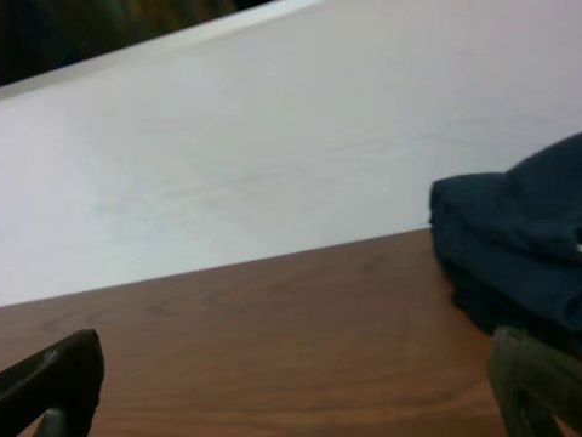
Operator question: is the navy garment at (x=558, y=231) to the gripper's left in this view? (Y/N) N.
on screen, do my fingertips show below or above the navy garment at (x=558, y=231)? Below.
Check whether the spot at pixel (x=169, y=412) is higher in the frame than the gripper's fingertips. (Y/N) N.
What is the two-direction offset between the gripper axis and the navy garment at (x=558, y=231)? 8.3 inches right, then 2.7 inches down.
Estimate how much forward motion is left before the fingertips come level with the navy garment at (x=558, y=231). 8.2 inches forward.
